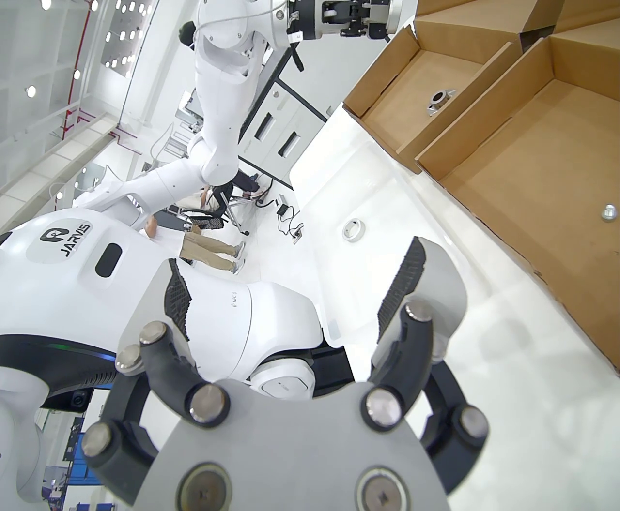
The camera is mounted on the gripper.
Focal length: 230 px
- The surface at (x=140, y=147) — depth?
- Roughly 629.4 cm.
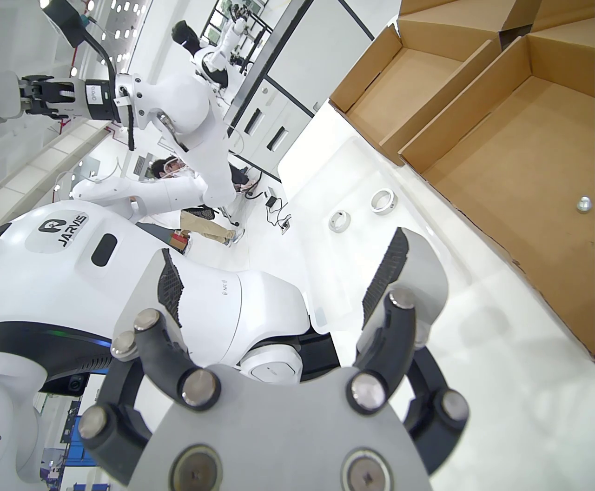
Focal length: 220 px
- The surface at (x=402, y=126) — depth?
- Roughly 35.0 cm.
